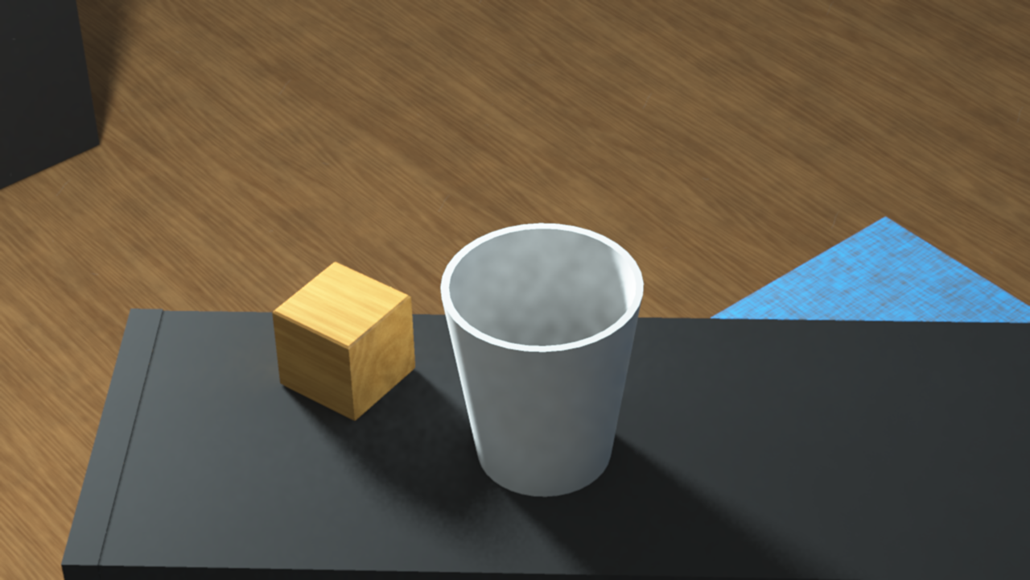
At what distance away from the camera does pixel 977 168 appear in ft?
9.975

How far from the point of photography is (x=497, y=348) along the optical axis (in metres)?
0.860

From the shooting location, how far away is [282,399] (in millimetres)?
968

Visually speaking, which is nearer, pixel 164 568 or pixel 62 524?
pixel 164 568

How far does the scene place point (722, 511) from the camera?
2.990ft

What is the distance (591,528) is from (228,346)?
0.192 meters

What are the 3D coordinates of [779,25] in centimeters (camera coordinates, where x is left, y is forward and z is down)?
(-38.4, 332.0, -38.4)

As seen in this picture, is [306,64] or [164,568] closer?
[164,568]

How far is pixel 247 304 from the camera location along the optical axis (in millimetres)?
2849

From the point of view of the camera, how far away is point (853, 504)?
91.3cm

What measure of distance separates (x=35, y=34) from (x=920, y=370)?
216.2 cm

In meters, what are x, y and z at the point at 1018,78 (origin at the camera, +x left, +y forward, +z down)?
(-0.706, 3.203, -0.296)

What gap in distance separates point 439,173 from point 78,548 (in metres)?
2.170

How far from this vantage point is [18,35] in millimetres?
2936

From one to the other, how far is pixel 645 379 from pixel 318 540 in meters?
0.163

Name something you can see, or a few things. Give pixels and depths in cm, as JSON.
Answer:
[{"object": "cube", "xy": [344, 340], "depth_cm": 93.3}]

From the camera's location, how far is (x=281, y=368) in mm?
968

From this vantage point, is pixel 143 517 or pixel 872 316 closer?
pixel 143 517
